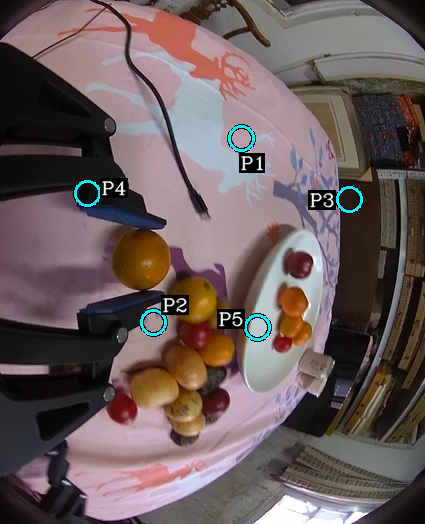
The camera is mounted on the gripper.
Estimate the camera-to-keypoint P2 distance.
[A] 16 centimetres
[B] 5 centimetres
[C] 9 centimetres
A
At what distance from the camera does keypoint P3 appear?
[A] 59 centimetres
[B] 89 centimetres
B
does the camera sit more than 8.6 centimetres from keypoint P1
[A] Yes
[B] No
A
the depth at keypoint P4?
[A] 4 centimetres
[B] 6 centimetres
B
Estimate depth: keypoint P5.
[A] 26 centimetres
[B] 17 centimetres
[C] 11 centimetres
A
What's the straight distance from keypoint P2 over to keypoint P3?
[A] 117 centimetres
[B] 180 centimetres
A
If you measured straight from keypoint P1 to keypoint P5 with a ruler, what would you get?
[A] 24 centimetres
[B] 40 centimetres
A
